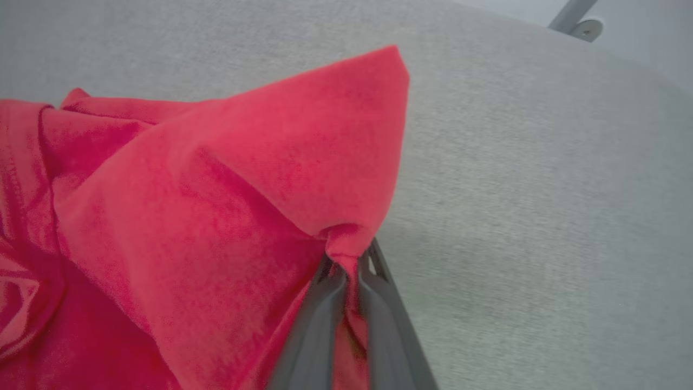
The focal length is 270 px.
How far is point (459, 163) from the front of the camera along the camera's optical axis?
0.624 feet

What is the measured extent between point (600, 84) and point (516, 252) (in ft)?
0.636

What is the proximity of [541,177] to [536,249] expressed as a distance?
5.4 centimetres

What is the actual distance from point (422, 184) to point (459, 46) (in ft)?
0.460

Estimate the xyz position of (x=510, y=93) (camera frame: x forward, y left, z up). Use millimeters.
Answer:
(217, -137, 83)

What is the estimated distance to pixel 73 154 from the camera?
0.503 feet

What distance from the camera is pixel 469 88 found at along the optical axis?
0.215 metres

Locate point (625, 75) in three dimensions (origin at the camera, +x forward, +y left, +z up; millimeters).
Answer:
(245, -273, 116)

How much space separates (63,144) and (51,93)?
0.258 ft

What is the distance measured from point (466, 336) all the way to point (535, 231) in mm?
86

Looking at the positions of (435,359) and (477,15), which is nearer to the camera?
(435,359)

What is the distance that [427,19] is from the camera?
0.241m

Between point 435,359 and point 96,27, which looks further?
point 96,27

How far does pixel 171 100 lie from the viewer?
18.8cm

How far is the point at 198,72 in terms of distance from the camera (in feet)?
0.651

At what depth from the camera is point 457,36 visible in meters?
0.236

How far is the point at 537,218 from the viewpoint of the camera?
184mm

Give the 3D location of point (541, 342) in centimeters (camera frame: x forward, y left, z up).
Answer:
(16.2, -12.3, -9.2)

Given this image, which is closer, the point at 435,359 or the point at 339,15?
the point at 435,359

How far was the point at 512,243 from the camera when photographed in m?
0.177

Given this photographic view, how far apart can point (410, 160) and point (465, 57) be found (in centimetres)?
11.7
